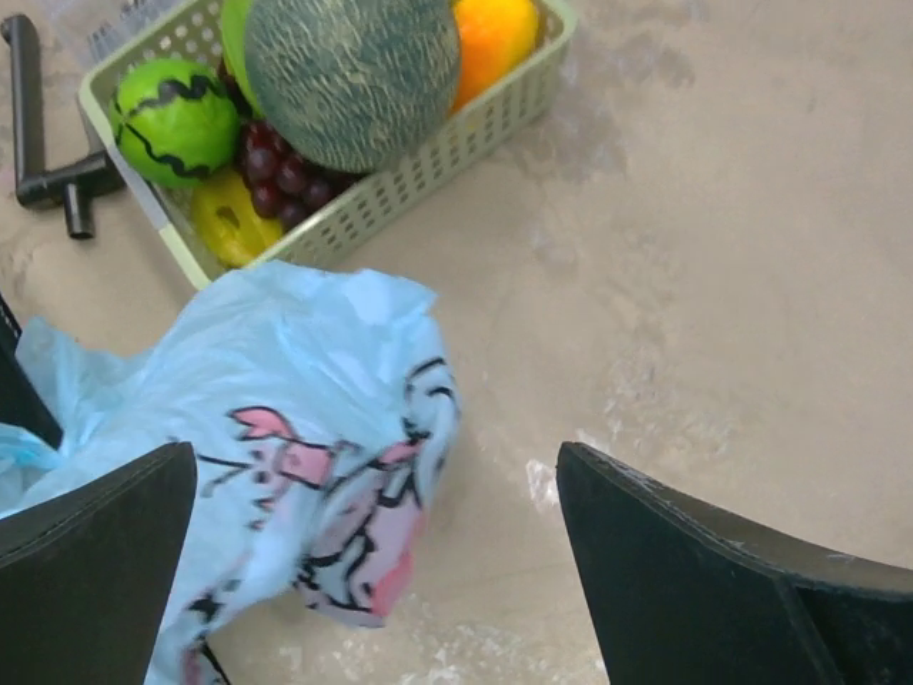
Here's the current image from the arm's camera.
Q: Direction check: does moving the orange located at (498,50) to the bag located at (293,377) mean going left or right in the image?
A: left
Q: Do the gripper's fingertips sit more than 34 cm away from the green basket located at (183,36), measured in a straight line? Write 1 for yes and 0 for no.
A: 1
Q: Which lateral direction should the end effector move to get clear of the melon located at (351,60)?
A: right
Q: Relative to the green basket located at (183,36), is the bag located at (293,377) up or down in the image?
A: down
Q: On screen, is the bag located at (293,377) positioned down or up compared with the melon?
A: down
